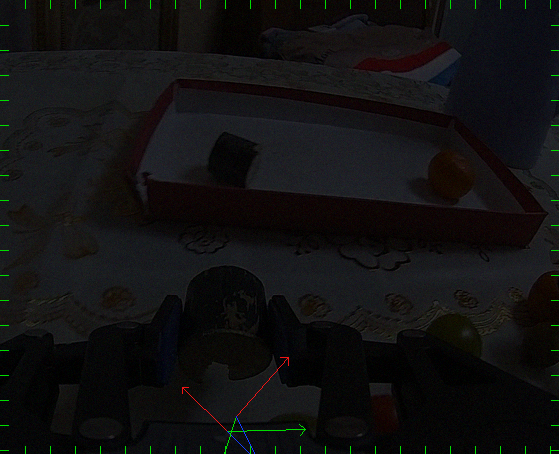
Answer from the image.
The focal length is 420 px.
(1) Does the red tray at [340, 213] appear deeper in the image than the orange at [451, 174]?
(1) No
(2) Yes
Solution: 1
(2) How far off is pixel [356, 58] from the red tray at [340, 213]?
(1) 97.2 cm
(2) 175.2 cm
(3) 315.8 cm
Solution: 1
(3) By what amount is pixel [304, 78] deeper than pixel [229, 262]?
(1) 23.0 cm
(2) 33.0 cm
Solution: 2
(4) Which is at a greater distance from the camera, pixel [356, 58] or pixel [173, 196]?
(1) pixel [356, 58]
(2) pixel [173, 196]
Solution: 1
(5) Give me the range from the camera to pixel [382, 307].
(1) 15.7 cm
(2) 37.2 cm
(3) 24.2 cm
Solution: 3
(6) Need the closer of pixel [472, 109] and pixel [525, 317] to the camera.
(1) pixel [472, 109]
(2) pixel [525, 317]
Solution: 2
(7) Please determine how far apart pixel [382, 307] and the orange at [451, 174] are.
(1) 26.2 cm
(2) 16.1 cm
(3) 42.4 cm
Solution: 2
